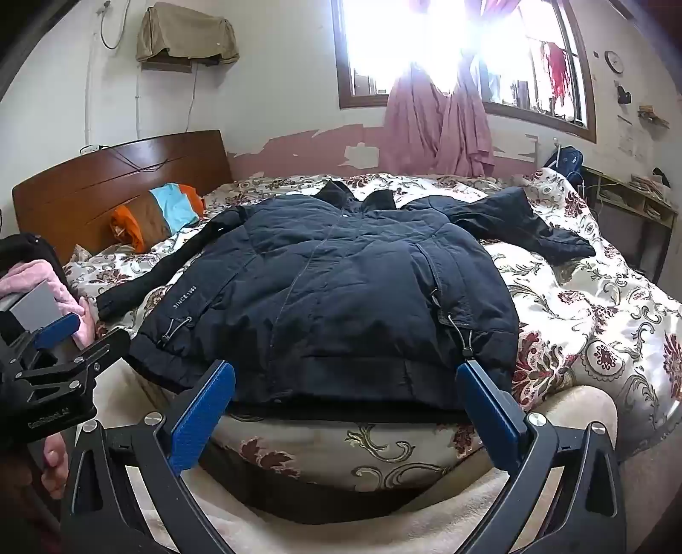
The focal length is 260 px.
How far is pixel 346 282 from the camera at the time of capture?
307 millimetres

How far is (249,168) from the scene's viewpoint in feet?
5.50

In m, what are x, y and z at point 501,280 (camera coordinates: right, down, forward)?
(0.215, -0.011, 0.311)

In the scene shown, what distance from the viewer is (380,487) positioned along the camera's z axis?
0.23 meters

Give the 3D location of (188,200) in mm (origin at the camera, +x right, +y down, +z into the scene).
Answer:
(-757, -429, 1077)

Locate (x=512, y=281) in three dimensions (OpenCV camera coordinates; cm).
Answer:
(27.1, -1.0, 35.7)

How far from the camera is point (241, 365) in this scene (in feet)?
0.83

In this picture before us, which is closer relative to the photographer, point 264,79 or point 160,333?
point 160,333

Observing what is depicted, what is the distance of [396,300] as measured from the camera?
0.27 m

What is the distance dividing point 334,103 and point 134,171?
120.5 centimetres

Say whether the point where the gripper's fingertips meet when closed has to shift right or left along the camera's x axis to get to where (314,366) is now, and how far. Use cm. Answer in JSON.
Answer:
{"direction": "left", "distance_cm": 2.7}

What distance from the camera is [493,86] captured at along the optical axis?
1038 millimetres

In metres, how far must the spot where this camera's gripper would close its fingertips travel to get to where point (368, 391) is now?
0.10

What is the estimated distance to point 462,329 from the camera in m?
0.25

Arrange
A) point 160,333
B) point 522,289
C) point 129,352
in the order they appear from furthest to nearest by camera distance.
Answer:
point 522,289
point 160,333
point 129,352

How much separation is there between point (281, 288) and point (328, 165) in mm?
1464

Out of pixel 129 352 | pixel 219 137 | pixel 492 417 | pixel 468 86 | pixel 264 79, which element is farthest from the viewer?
pixel 219 137

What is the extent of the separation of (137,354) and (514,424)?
33.2 centimetres

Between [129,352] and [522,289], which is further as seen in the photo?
[522,289]

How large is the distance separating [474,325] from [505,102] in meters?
1.70

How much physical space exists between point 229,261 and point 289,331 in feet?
0.62

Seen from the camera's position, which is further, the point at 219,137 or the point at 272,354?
the point at 219,137

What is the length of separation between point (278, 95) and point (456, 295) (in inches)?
69.09

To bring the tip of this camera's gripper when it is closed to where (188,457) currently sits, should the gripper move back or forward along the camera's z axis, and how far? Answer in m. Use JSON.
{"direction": "back", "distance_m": 0.064}

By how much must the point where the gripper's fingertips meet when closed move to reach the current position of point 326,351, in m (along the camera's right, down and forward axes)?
(-0.016, 0.023, 0.114)

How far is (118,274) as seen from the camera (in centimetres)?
65.1

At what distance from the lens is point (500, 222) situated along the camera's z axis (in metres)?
0.48
